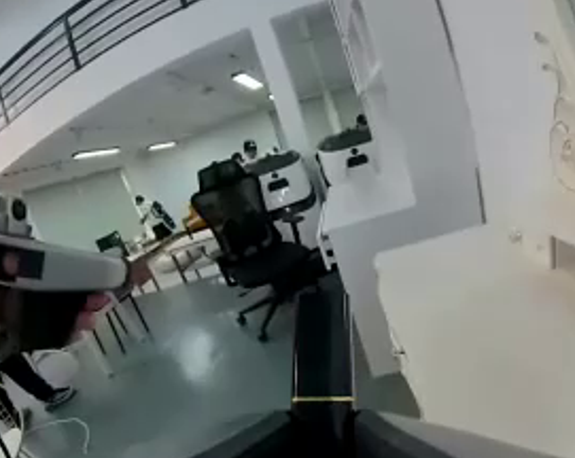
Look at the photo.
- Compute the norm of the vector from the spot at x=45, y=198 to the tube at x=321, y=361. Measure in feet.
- 19.3ft or so.
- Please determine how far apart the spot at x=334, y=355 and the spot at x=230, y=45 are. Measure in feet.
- Somewhere around 12.8ft.
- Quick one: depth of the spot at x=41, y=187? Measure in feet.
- Close to 15.0ft.
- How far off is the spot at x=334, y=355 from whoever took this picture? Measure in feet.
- 0.3ft from the camera.
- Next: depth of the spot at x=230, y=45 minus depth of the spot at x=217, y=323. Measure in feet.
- Roughly 2.6ft farther from the camera.
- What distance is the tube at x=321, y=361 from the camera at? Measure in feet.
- Depth: 0.3ft.
